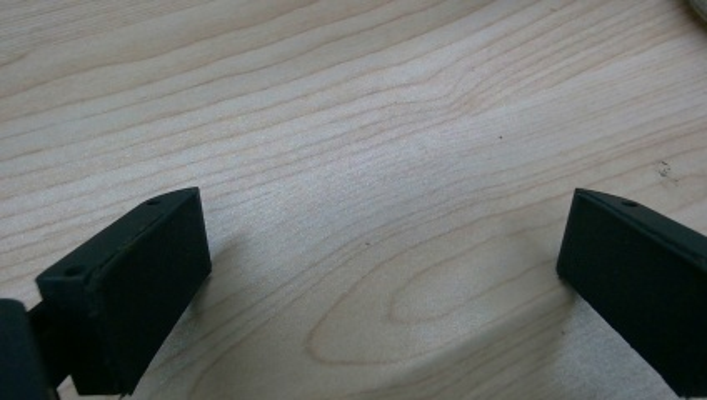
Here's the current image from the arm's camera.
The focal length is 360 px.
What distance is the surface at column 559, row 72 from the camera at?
From the viewpoint of this photo, the surface at column 559, row 72 is 6 inches away.
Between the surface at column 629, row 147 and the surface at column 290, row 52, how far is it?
The actual distance between the surface at column 290, row 52 and the surface at column 629, row 147 is close to 5 inches.
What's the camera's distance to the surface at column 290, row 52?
The photo places the surface at column 290, row 52 at a depth of 6 inches.
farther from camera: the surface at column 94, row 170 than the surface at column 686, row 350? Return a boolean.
True
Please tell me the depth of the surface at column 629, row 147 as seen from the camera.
In camera coordinates, the surface at column 629, row 147 has a depth of 5 inches.
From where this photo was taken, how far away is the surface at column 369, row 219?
As far as I can tell, the surface at column 369, row 219 is 4 inches from the camera.
